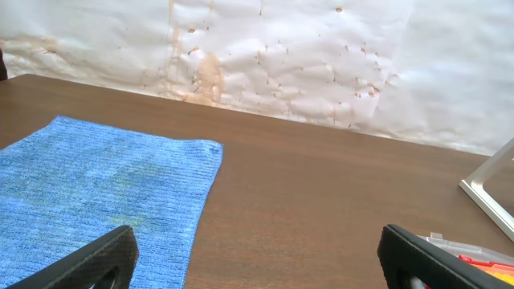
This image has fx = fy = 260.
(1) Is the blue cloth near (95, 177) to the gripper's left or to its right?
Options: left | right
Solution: left
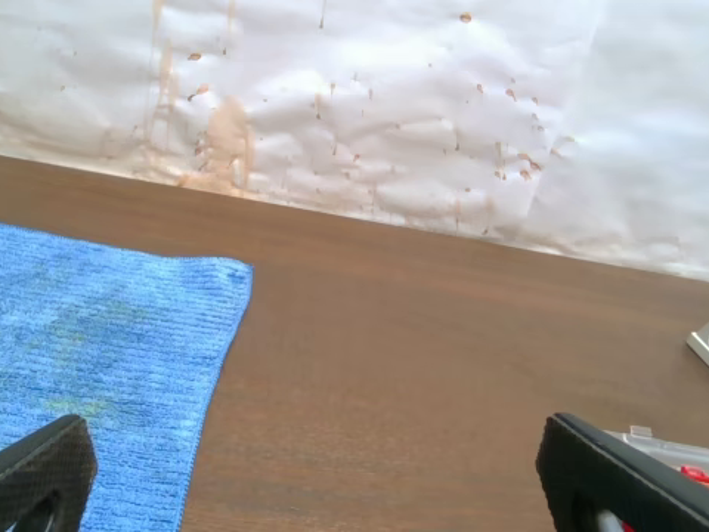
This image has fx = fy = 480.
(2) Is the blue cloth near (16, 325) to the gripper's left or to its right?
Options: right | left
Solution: left
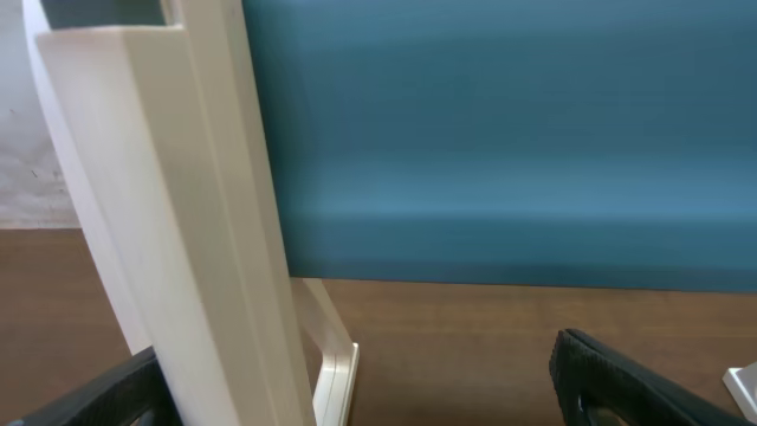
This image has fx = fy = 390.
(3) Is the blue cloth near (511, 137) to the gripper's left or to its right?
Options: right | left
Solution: right
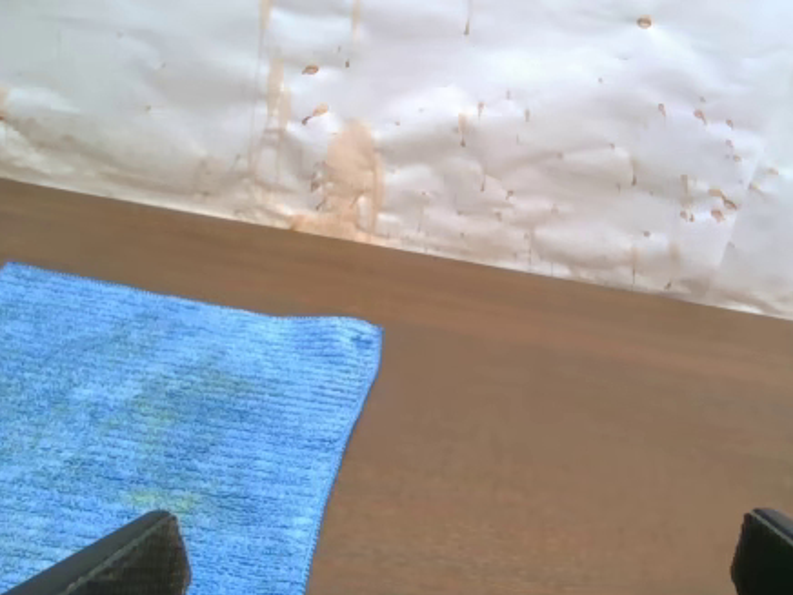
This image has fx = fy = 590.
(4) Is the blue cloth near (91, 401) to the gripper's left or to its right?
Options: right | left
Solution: left
